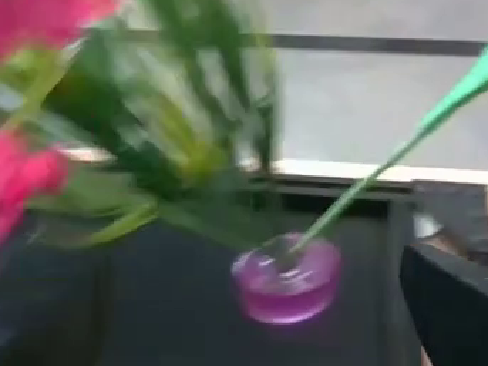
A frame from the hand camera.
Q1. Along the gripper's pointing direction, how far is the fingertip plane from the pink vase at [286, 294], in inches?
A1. Around 7.1 inches.

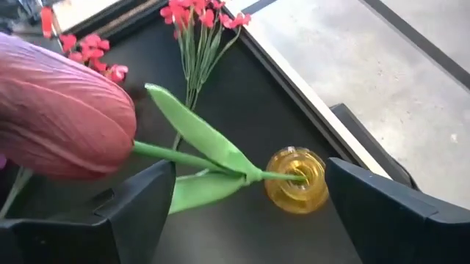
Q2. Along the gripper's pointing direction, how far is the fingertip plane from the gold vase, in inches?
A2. Around 4.7 inches.

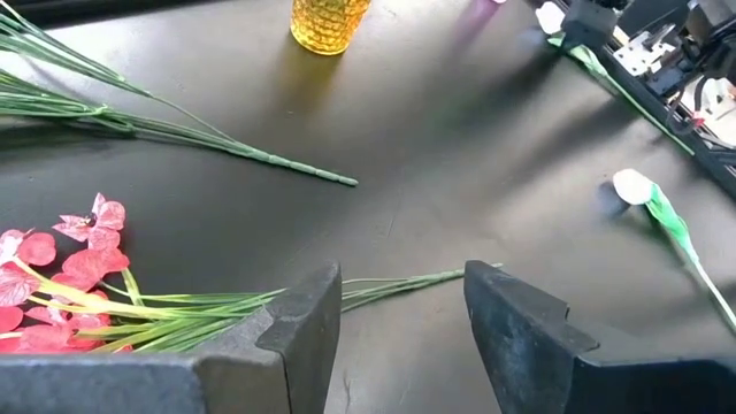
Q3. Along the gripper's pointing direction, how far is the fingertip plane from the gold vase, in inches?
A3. Around 11.2 inches.

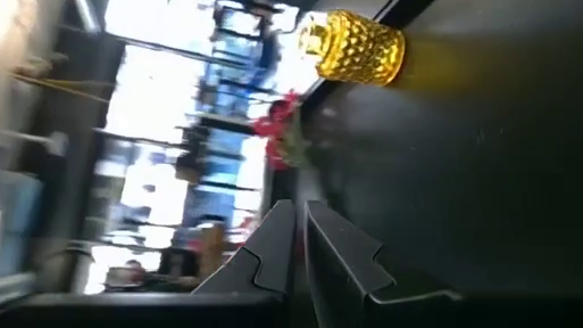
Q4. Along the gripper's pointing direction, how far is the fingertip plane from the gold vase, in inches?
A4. Around 10.9 inches.

